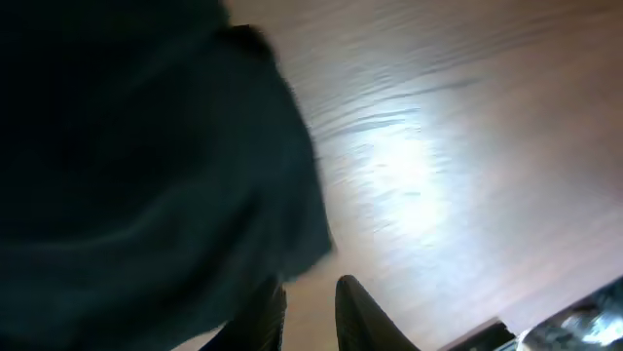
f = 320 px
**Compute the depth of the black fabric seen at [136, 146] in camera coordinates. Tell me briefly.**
It's about 14.3 cm away.

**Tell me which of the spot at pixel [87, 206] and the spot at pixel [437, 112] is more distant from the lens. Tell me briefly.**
Looks like the spot at pixel [437, 112].

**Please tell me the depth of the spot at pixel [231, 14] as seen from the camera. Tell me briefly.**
Its depth is about 13.1 cm.

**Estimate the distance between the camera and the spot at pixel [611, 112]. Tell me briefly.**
About 24.0 cm.

